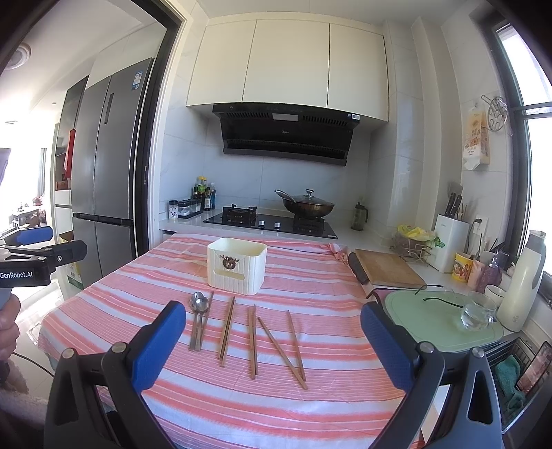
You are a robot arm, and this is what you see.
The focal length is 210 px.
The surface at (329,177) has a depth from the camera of 147.9 cm.
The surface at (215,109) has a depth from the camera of 109.1 cm.
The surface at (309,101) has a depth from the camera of 101.3 cm.
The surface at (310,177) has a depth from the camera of 149.8 cm.
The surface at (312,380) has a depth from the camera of 32.0 cm.
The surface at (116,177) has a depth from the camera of 100.3 cm.
